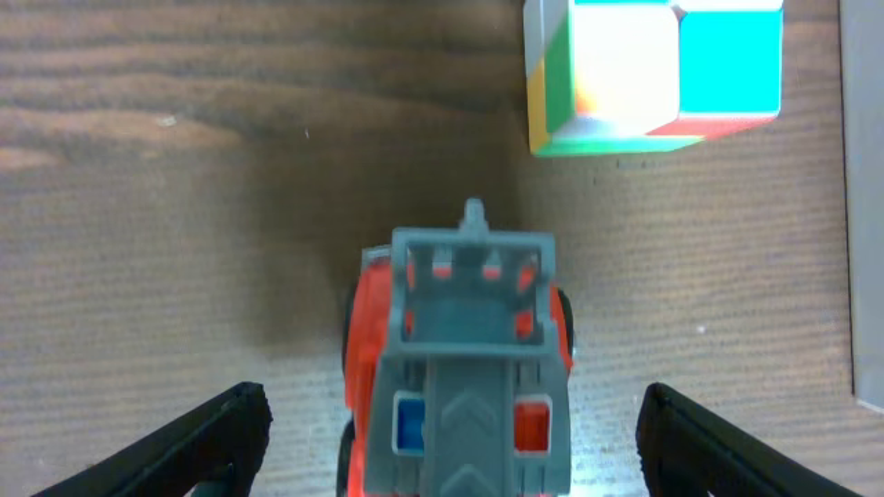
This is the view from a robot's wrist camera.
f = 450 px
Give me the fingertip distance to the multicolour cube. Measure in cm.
Roughly 9.0 cm

